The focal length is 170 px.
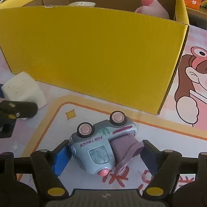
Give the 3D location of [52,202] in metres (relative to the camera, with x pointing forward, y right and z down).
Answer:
(0.048, -0.017, 0.034)

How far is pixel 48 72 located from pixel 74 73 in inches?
1.64

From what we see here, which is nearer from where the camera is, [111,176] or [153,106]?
[111,176]

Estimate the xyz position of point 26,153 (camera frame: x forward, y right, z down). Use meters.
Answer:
(0.166, -0.085, 0.055)

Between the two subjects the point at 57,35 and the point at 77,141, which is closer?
the point at 77,141

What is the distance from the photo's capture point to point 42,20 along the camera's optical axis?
144 millimetres

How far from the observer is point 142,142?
122 mm

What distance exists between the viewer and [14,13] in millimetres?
147

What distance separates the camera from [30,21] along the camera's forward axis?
149 mm

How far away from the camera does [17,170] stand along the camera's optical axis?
0.08 metres

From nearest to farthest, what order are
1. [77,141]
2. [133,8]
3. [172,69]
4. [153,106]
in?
[77,141], [172,69], [153,106], [133,8]

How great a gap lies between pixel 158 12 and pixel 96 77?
0.525ft

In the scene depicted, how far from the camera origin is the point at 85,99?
212 mm

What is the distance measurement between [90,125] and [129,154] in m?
0.04

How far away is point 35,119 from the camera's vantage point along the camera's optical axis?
0.636ft

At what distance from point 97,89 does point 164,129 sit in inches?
3.61

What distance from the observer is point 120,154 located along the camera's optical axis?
0.12 m

